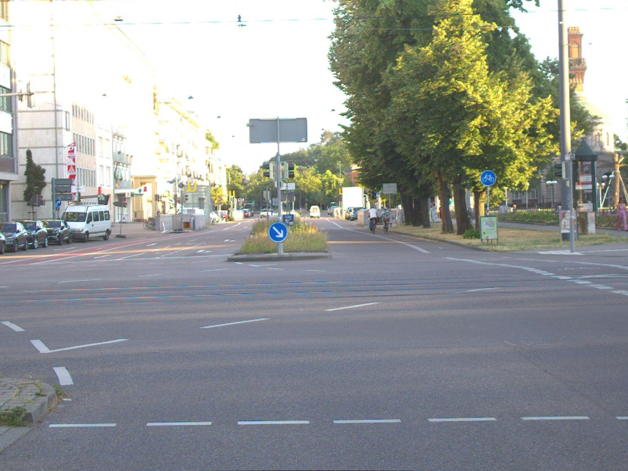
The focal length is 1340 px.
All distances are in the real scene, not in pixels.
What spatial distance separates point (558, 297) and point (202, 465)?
13774mm

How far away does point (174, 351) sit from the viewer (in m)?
15.0

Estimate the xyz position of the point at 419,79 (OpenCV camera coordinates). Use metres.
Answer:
(4.88, -7.14, 61.99)

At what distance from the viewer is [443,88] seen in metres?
58.7

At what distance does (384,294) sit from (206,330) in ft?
21.0

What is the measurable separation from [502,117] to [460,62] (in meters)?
3.18

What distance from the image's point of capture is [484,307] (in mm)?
19902

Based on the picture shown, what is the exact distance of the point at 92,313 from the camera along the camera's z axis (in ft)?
65.1

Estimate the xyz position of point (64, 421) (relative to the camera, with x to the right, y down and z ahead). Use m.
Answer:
(-1.88, 1.40, 10.14)

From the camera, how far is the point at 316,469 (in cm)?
827

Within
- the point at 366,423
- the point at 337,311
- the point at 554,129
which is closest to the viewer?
the point at 366,423

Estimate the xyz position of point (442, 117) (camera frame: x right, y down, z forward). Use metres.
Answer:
(5.81, -5.27, 60.52)

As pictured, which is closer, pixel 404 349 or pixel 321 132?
pixel 404 349

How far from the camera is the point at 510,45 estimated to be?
6799 cm

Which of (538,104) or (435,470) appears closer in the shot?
(435,470)

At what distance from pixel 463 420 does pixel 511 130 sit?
50105 millimetres

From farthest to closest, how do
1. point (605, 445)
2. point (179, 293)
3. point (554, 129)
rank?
point (554, 129), point (179, 293), point (605, 445)

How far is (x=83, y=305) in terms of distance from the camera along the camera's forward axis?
2222 centimetres

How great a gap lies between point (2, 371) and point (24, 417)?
3792 mm

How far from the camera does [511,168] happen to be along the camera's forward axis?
58.7 metres

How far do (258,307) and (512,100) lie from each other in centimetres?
3794

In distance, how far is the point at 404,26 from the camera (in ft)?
229

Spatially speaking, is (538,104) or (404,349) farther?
(538,104)
